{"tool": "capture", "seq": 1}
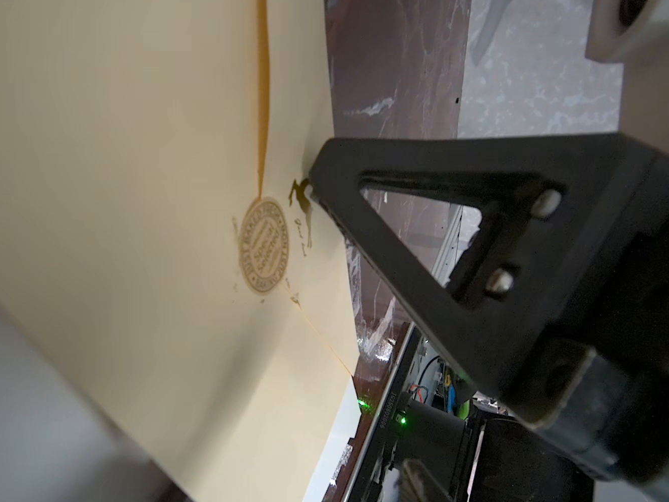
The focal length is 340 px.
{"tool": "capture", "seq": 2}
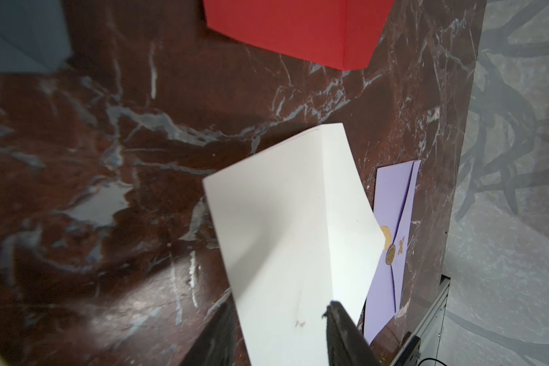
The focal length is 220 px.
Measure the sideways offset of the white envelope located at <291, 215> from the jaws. right by 0.8 centimeters
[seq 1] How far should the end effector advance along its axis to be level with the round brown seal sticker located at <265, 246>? 3.6 centimeters
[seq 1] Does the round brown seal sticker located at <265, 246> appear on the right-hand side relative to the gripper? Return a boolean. false
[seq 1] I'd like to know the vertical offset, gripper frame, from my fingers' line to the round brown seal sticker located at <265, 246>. up by 5.2 centimeters
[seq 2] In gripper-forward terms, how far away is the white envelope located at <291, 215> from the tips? 7.0 centimeters
